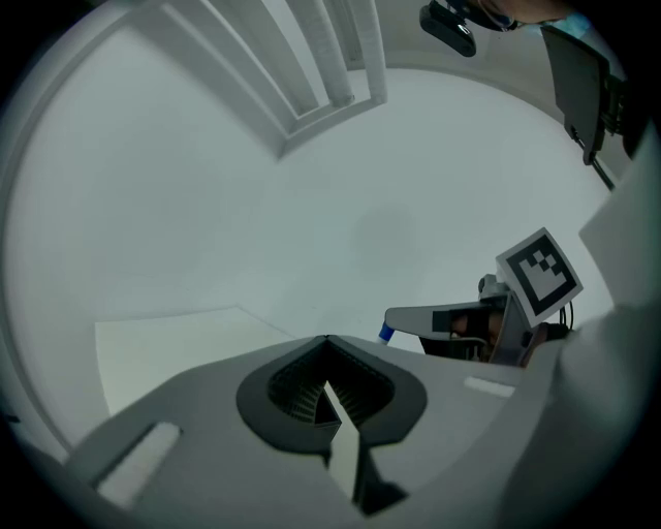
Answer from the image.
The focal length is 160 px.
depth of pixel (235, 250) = 668 mm
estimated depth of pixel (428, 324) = 134 mm
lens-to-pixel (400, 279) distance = 525 mm
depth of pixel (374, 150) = 608 mm
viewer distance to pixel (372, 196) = 588 mm
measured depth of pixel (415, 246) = 520 mm
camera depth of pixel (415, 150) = 551 mm
